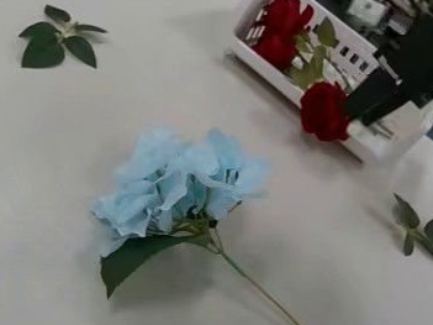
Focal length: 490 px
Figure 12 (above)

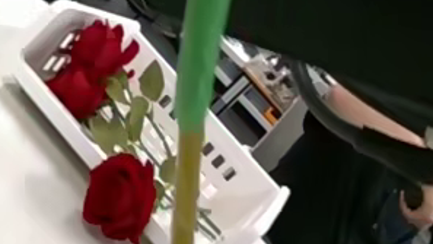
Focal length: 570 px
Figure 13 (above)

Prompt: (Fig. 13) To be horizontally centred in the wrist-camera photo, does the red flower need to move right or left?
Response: right

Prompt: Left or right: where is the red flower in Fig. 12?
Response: right

